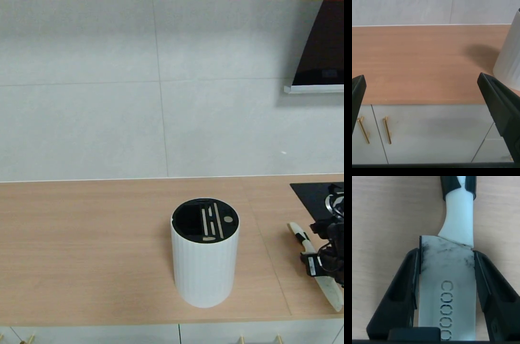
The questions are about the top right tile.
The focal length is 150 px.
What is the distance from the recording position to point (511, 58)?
1.522 feet

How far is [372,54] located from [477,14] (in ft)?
2.122

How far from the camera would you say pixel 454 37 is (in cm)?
79.3

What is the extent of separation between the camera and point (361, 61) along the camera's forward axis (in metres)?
0.542

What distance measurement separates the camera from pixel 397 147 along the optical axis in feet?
2.081

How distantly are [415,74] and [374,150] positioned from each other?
0.408m

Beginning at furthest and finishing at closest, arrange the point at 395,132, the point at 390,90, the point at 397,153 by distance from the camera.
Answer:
1. the point at 397,153
2. the point at 395,132
3. the point at 390,90

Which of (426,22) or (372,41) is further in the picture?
(426,22)

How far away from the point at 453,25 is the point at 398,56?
485 millimetres

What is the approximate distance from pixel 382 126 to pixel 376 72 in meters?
0.191

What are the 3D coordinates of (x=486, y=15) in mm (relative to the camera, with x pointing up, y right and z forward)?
(391, 283, 924)

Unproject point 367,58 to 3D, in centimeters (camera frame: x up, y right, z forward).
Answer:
(10.3, -27.2, 56.7)

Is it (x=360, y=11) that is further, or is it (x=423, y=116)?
(x=360, y=11)

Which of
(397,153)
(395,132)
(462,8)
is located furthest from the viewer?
(462,8)

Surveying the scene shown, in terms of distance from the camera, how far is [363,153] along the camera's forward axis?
25.80 inches

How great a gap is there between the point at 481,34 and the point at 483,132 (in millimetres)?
511

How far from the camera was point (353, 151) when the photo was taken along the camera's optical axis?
631 millimetres

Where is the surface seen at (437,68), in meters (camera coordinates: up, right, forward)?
(0.054, 0.003, 0.551)

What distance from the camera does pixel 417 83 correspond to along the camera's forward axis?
47.6cm

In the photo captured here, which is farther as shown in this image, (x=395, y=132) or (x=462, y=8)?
(x=462, y=8)

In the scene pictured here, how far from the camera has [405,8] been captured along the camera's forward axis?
82.2 cm

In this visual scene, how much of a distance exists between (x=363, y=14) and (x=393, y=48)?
36.1cm

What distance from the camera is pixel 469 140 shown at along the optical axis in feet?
2.092
